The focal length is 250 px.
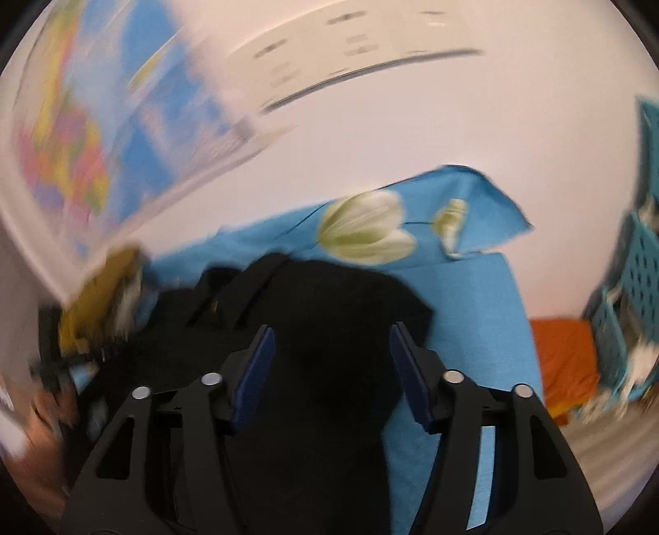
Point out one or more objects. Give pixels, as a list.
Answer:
- orange cloth [564,353]
- teal perforated basket [634,296]

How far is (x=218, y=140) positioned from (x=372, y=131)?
192 mm

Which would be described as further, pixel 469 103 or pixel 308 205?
pixel 308 205

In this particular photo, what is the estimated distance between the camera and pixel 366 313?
19.7 cm

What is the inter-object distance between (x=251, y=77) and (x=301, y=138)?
9.7cm

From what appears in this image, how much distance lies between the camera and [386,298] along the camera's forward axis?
20.5 centimetres

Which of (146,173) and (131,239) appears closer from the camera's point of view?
(146,173)

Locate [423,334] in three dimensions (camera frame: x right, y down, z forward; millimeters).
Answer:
(71, 51, 180)

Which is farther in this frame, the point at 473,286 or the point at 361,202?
the point at 361,202

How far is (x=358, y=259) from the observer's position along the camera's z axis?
1.074 ft

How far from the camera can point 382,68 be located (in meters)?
0.20

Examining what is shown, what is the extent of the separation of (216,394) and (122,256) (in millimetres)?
532

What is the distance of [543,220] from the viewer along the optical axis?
285 mm

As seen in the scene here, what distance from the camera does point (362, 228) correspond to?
0.32 meters

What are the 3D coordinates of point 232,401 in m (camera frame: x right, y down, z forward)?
(-0.032, 0.043, 0.069)

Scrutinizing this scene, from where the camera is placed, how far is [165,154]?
0.28 metres

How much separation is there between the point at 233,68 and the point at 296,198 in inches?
7.51

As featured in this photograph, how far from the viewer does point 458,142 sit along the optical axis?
9.60 inches
